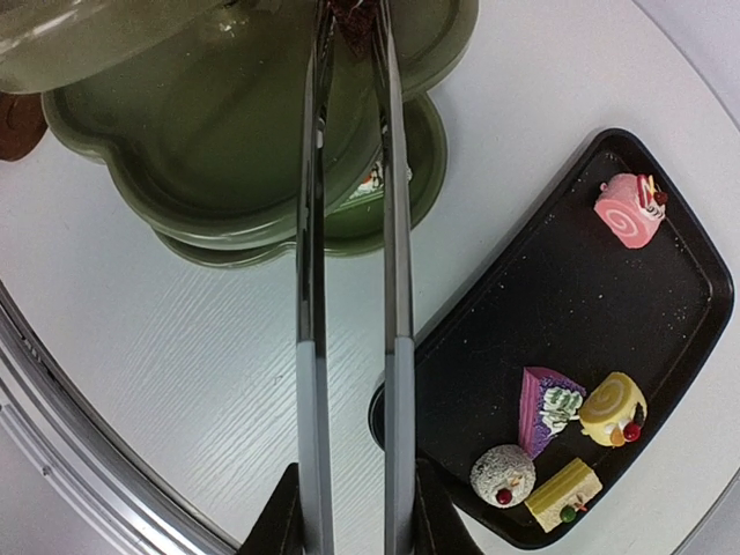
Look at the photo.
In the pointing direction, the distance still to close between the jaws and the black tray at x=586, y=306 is 20.0 centimetres.
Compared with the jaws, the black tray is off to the right.
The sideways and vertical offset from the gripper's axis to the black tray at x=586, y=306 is 19.7 centimetres to the right and 7.0 centimetres down.
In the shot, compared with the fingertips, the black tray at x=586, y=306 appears higher.
